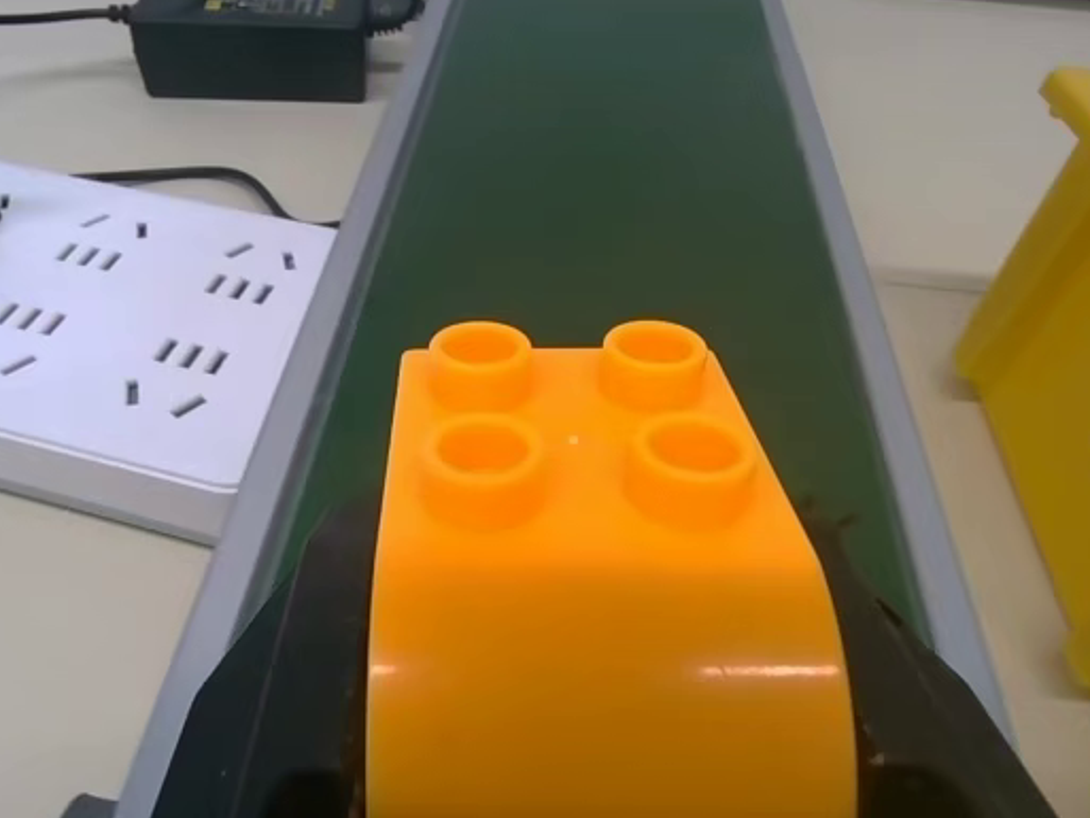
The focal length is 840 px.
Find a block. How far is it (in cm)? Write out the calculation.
Position in the image: (610, 719)
Edge pixels: (371, 630), (836, 626)
Size in pixels = √((836 − 371)² + (630 − 626)²) = 465 px
True size ≈ 3.4 cm
Distance from the camera = focal length × true size ÷ size in pixels = 840 × 3.4 ÷ 465 = 6.1 cm
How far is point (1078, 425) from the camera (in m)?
0.187
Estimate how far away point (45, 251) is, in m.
0.220
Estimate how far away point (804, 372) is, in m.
0.145
